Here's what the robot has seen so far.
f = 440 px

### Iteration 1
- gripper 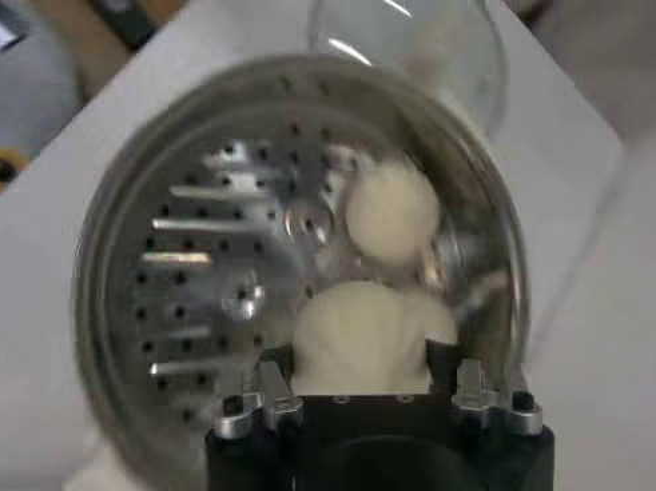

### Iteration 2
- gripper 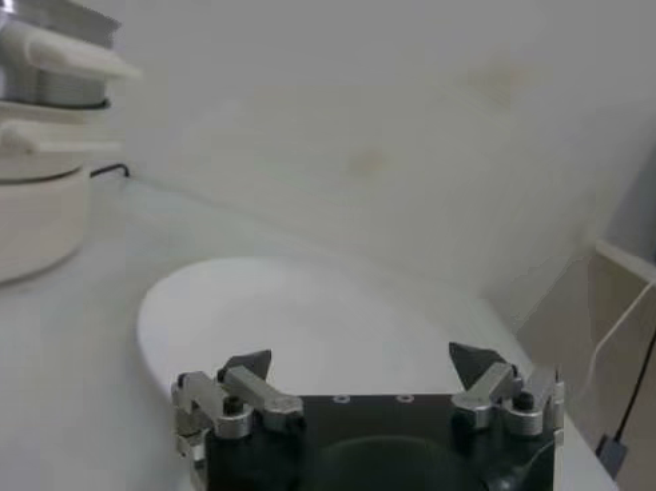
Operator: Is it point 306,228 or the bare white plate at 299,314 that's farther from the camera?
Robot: point 306,228
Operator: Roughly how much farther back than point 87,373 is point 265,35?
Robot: around 36 centimetres
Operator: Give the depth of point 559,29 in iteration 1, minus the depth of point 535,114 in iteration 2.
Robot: 60 centimetres
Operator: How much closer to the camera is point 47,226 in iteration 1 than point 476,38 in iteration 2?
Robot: 24 centimetres
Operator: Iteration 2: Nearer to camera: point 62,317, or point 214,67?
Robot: point 62,317
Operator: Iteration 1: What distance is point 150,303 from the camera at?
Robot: around 30 centimetres
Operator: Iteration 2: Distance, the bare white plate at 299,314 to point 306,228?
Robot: around 29 centimetres
